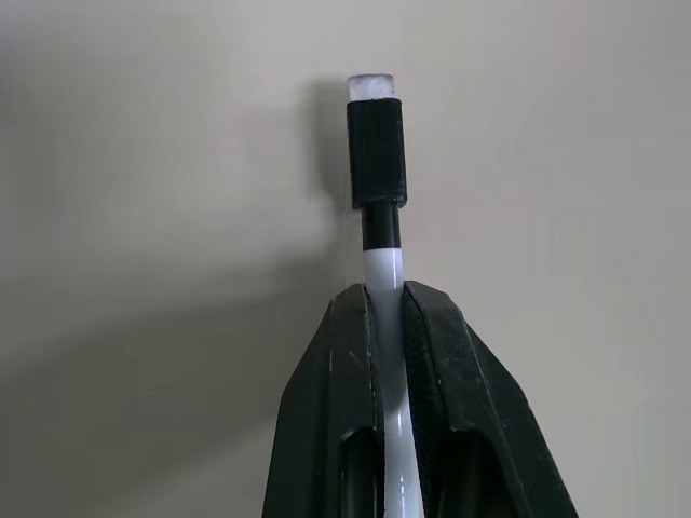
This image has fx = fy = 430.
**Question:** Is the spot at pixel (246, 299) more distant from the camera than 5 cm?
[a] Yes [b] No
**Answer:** [a] Yes

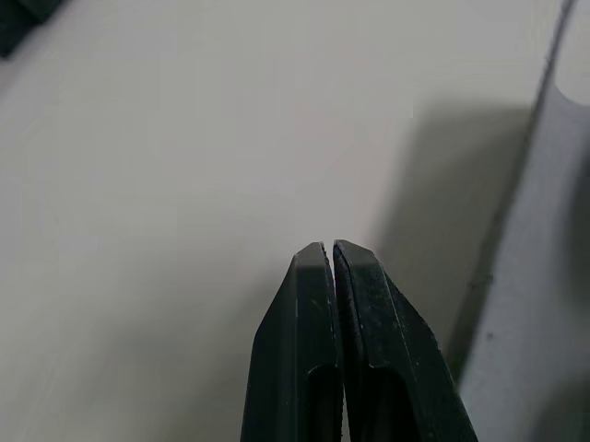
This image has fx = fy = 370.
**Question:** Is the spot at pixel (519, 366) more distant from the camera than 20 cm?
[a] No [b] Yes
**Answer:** [a] No

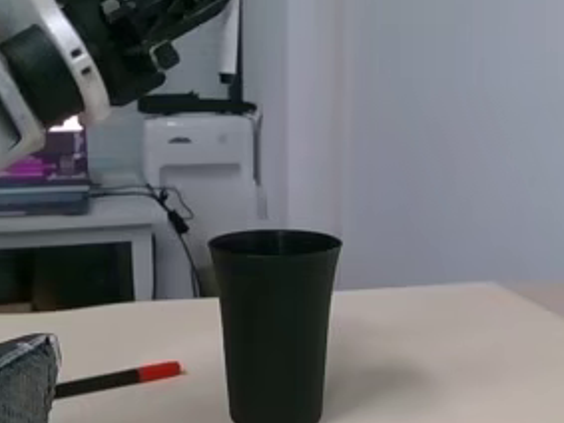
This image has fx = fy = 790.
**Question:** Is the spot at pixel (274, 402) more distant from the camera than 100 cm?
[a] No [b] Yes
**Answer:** [a] No

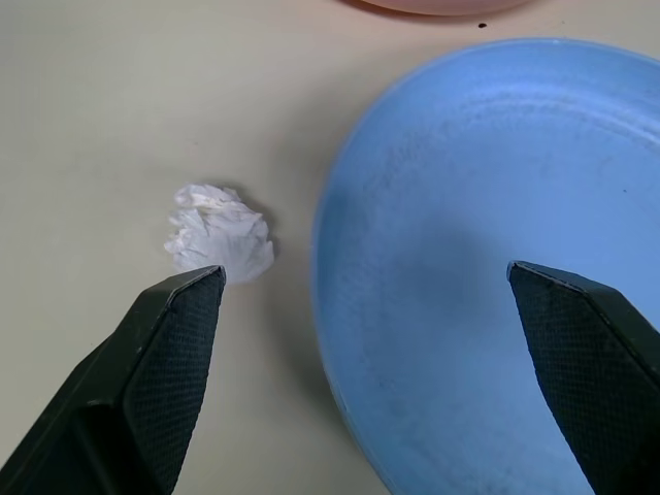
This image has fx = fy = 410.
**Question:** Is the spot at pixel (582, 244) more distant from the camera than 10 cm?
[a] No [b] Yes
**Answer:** [b] Yes

